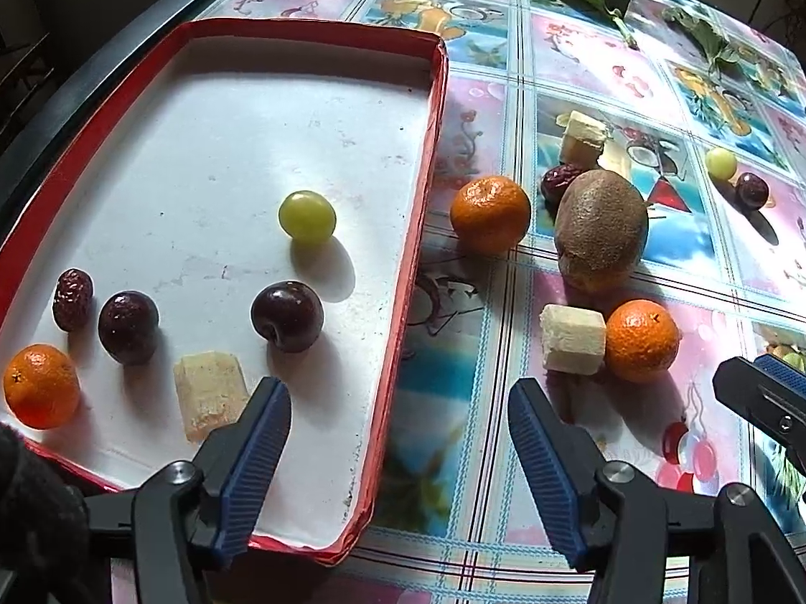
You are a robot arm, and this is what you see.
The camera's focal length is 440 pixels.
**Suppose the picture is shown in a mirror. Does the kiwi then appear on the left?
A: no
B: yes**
B

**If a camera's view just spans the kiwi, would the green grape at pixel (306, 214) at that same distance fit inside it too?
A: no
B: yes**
B

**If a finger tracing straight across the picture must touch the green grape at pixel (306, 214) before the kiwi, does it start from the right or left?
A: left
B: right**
A

